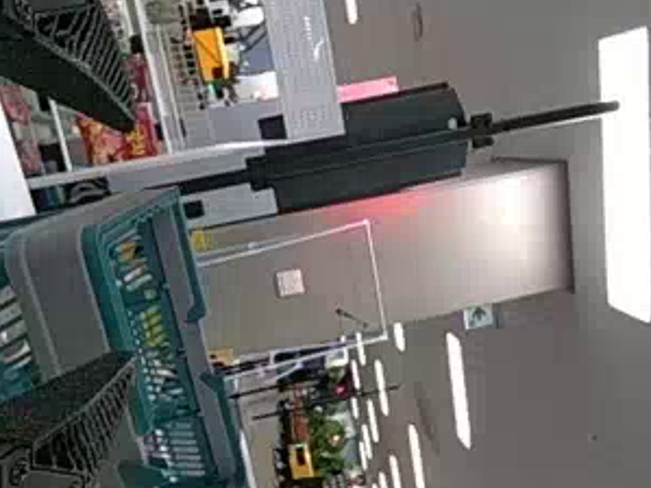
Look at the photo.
distance from camera to the basket located at <64, 275>?
Answer: ~0.31 m
As seen in the photo, which lies farther from the camera: the spot at pixel <630, 279> or the spot at pixel <388, 290>?
Answer: the spot at pixel <388, 290>
Depth reading at the spot at pixel <220, 310>?
Answer: ~2.42 m
Compare the spot at pixel <164, 380> with the spot at pixel <475, 88>: which one is closer to the camera?
Answer: the spot at pixel <164, 380>
delta depth the spot at pixel <586, 242> vs the spot at pixel <53, 327>?
Answer: ~2.14 m
